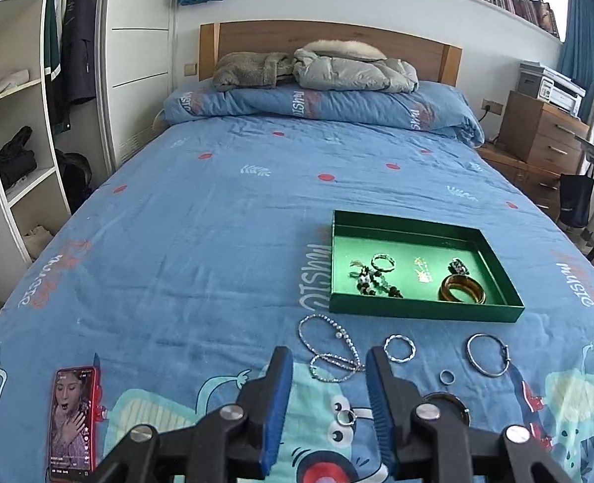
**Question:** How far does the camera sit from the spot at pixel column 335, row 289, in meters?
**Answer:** Looks like 0.424 m.

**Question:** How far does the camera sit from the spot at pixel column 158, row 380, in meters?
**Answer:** Looks like 0.304 m.

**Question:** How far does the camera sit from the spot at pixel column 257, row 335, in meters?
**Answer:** Looks like 0.360 m.

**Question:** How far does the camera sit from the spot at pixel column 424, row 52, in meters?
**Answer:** Looks like 1.463 m.

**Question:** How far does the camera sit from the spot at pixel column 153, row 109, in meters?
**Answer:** Looks like 1.534 m.

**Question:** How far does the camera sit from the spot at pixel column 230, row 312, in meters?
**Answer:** Looks like 0.388 m.

